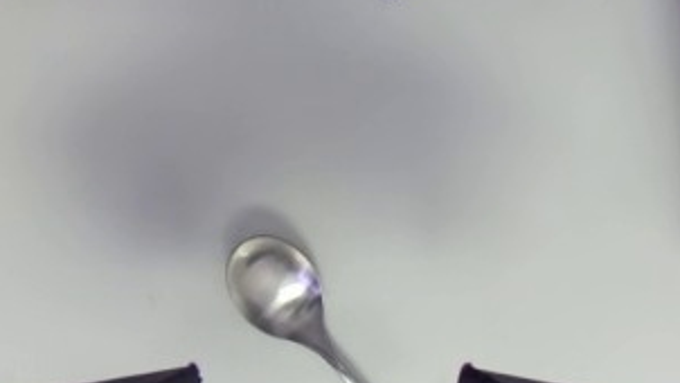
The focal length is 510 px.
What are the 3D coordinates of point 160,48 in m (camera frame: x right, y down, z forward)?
(-0.068, -0.056, 0.182)

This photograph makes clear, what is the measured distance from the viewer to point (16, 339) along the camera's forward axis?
0.514 feet

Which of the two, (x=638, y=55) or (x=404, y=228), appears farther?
(x=638, y=55)

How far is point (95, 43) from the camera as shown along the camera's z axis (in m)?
0.180

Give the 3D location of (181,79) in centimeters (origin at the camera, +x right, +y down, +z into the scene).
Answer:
(-5.8, -4.2, 18.1)

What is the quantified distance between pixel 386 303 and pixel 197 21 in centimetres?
12.7

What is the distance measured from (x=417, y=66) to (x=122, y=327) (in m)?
0.145

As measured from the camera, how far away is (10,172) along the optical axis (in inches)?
6.57

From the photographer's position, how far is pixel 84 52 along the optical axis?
0.178m

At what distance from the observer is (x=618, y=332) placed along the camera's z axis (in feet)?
0.608

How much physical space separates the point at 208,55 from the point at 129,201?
0.201 feet

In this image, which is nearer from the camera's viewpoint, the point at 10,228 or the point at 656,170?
the point at 10,228

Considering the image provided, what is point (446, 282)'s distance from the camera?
180mm

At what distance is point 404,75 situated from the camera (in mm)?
192

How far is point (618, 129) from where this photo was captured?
0.661ft

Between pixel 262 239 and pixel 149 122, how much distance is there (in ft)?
0.197

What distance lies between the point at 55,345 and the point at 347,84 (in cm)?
14.4

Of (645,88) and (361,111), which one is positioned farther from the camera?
(645,88)

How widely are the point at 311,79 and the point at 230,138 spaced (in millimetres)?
37

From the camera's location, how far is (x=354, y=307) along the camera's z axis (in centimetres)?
17.4

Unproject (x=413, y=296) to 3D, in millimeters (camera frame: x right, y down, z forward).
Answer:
(26, 37, 177)
